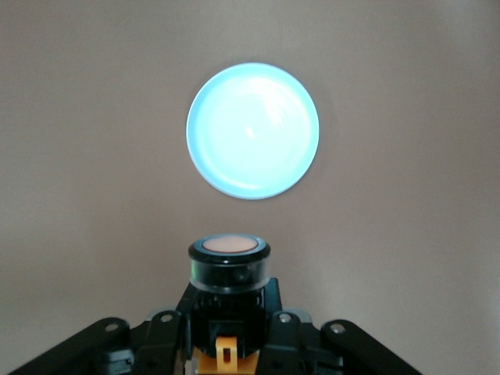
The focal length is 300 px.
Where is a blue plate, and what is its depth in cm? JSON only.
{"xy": [252, 131], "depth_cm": 43.7}
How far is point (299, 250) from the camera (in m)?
0.458
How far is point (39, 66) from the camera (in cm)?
44.3
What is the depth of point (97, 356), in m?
0.098
